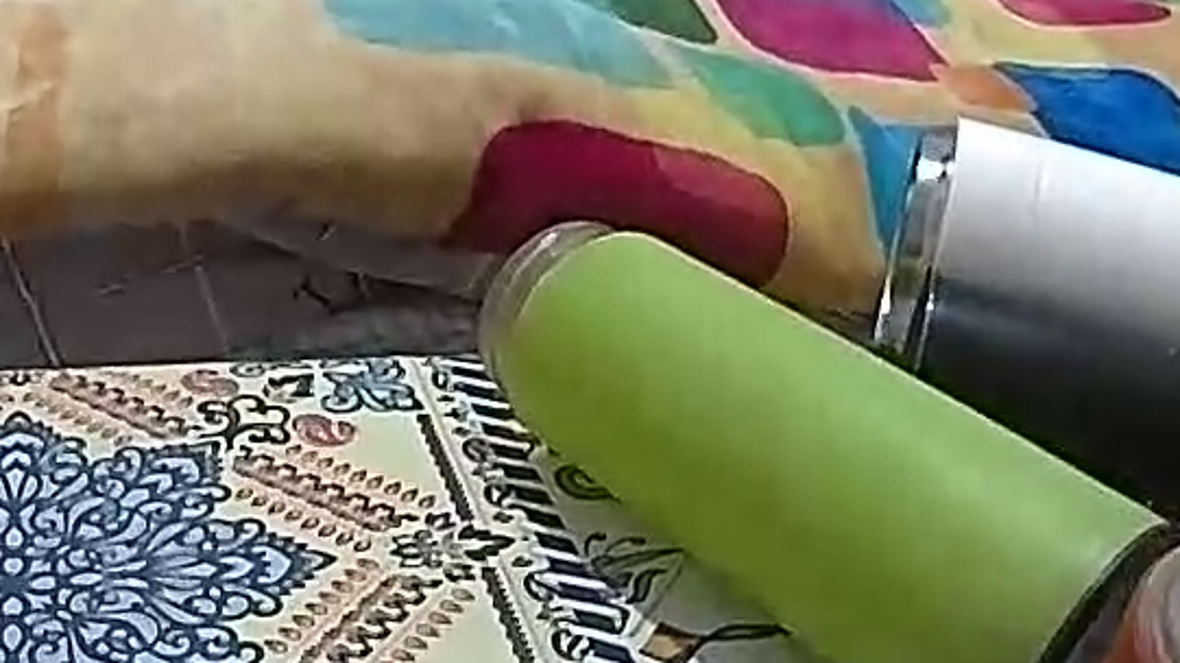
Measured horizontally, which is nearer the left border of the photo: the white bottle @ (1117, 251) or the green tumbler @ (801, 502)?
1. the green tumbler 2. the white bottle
1
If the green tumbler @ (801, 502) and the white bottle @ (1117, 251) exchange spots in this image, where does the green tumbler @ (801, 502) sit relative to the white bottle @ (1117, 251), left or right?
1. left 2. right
2
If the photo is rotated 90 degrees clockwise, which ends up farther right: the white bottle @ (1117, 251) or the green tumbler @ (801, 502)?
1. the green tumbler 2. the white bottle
2
